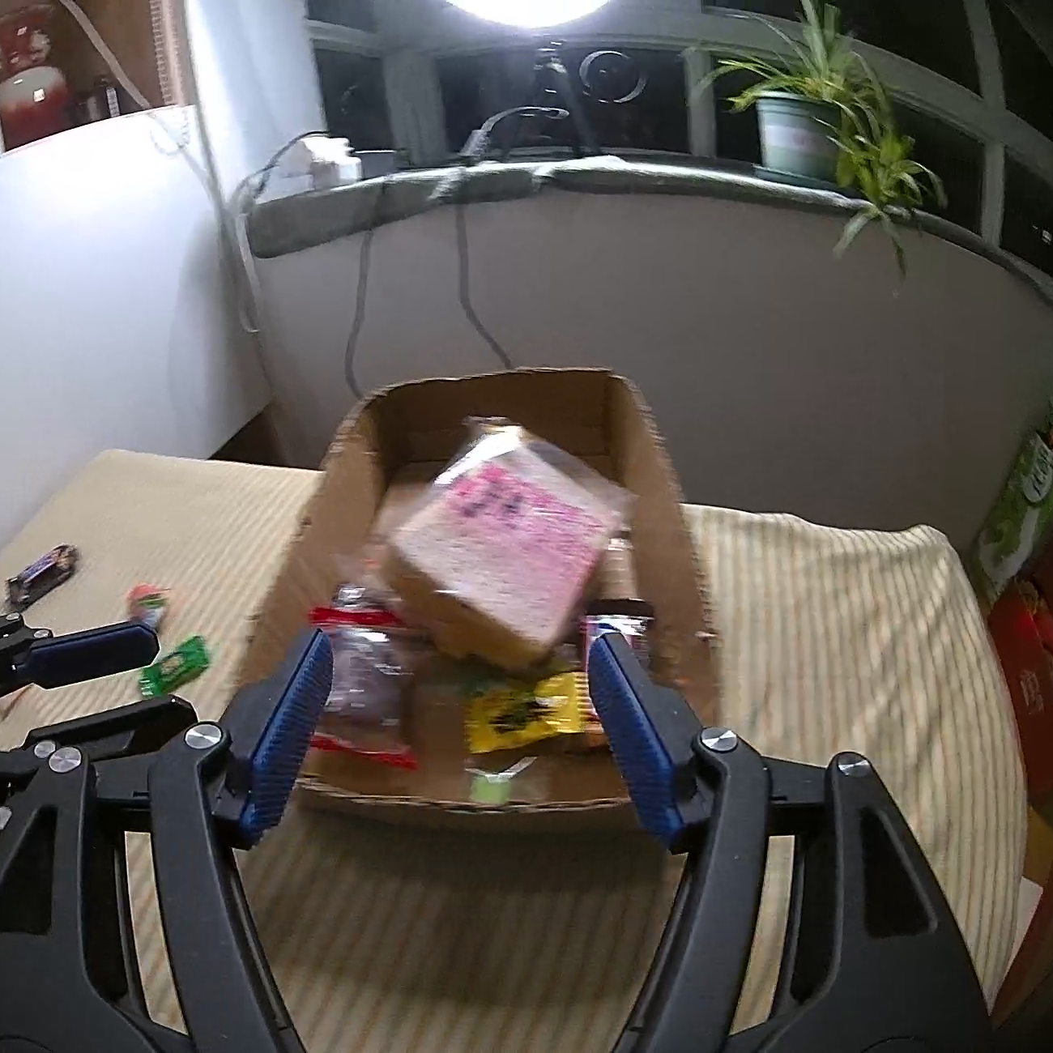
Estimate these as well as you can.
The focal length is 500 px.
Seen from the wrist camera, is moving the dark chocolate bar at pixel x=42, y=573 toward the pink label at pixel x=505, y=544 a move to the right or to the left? right
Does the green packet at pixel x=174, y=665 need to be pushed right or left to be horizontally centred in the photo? right
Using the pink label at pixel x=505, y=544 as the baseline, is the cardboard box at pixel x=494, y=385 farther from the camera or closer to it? farther
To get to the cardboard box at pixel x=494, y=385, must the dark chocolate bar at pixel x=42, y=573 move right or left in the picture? right
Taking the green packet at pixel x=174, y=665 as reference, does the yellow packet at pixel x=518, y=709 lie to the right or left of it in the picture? right
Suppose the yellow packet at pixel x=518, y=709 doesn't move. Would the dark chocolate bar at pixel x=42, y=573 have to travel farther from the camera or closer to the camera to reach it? closer
